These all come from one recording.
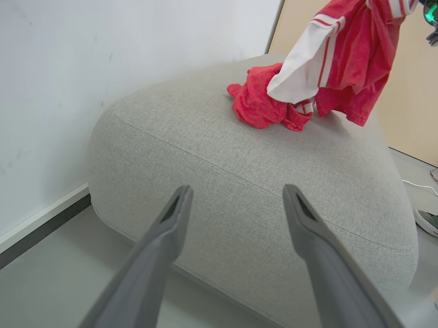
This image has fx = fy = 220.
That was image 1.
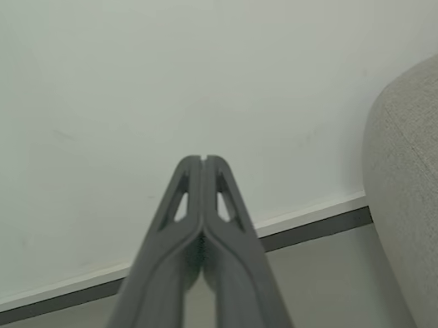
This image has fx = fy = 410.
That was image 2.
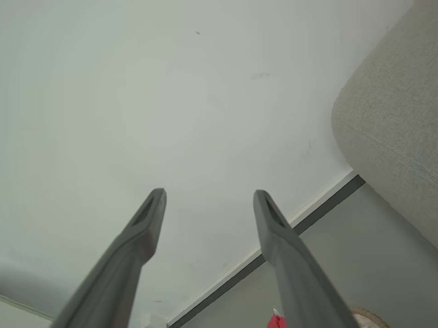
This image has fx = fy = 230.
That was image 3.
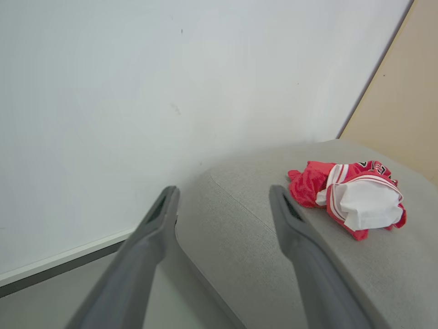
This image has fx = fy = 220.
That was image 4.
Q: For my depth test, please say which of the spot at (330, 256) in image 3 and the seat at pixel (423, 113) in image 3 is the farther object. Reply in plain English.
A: Looks like the spot at (330, 256) in image 3.
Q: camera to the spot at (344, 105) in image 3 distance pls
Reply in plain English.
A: 367 mm, roughly.
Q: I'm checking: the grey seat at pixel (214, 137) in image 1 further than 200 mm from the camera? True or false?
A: True
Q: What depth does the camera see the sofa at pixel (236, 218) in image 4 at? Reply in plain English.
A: 462 mm or so.
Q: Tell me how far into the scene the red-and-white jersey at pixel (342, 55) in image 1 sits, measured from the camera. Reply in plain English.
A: Depth: 297 mm.
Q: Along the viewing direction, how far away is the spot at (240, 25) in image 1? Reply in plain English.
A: It's roughly 921 mm from the lens.
